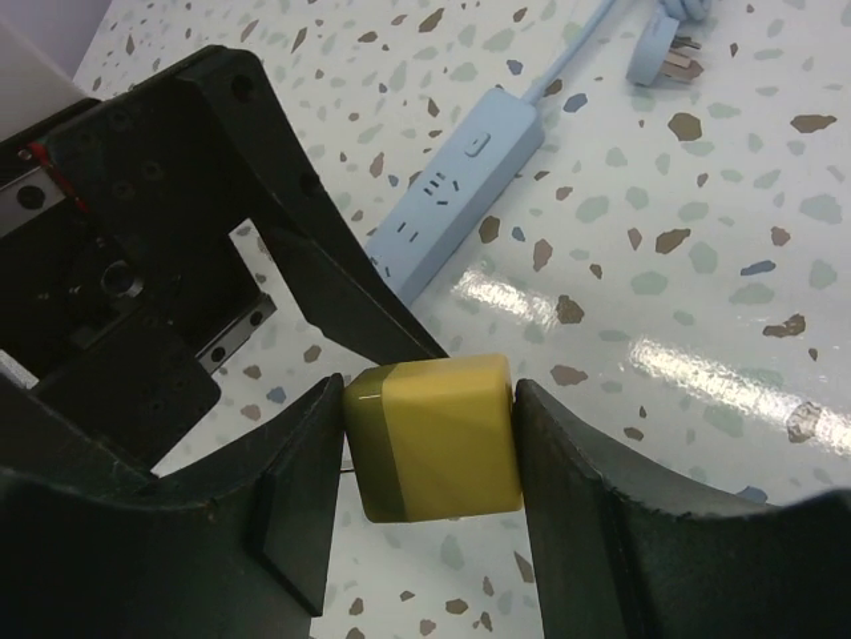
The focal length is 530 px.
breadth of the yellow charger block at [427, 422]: 4.2 centimeters
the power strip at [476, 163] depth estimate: 32.8 centimeters
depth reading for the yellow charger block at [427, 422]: 13.4 centimeters
